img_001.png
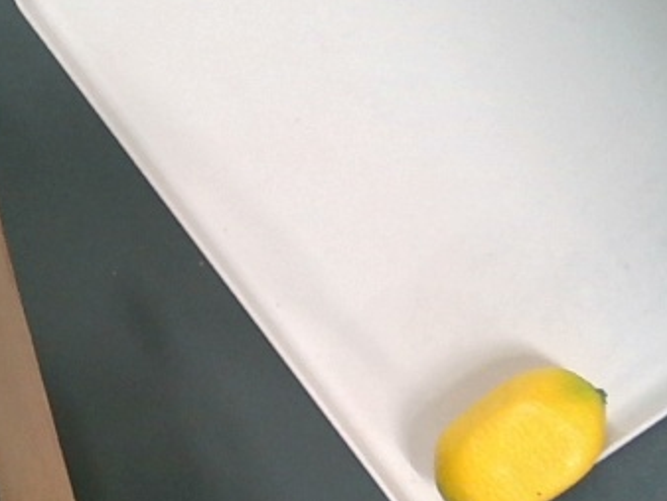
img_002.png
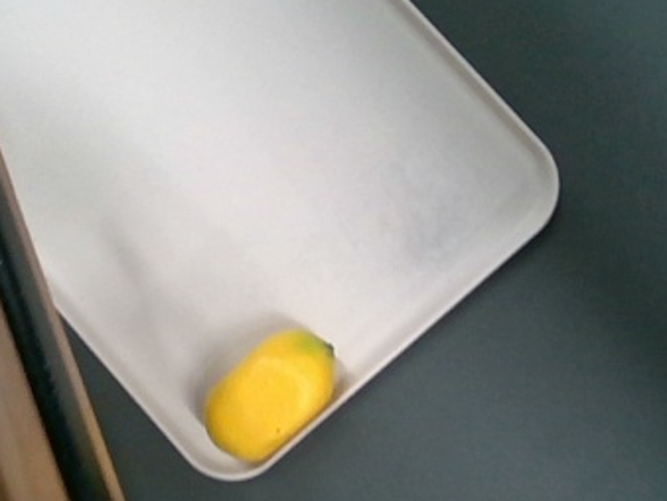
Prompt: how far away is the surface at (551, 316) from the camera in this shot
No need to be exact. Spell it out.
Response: forty-four centimetres

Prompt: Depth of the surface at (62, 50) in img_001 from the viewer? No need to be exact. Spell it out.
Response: thirty-nine centimetres

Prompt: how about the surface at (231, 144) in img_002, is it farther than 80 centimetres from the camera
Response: nope

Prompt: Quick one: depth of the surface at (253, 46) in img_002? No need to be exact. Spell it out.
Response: forty-five centimetres

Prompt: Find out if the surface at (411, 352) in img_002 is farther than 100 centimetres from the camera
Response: nope

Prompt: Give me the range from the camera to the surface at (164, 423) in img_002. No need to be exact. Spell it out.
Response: forty-four centimetres

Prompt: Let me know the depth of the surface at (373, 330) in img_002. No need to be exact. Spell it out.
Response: forty-four centimetres

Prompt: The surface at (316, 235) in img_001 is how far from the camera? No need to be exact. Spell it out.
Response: thirty-eight centimetres

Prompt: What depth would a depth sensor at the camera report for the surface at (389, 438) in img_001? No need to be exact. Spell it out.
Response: thirty-seven centimetres

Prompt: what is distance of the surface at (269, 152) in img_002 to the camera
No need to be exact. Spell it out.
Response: forty-four centimetres

